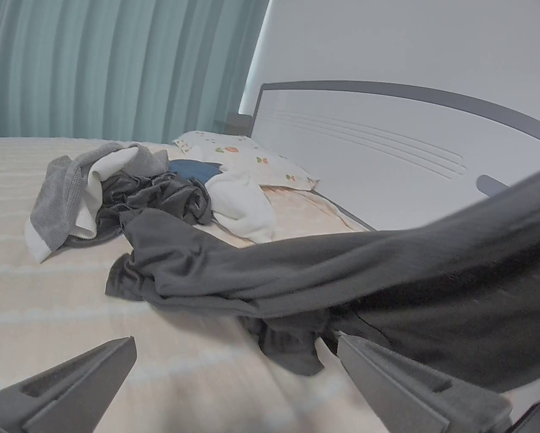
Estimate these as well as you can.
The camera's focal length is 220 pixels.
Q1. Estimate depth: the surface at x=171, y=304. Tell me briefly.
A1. About 18.1 cm.

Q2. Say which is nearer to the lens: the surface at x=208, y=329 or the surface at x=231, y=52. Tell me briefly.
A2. I'd say the surface at x=208, y=329.

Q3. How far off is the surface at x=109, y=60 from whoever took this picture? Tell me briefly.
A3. 96.4 cm or so.

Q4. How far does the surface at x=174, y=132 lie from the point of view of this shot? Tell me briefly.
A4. Roughly 141.6 cm from the viewpoint.

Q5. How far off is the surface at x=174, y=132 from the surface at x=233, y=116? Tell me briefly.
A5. 43.4 cm

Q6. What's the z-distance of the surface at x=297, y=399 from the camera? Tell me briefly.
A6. I'd estimate 16.6 cm.

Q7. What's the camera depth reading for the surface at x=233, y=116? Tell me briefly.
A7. It's about 149.6 cm away.

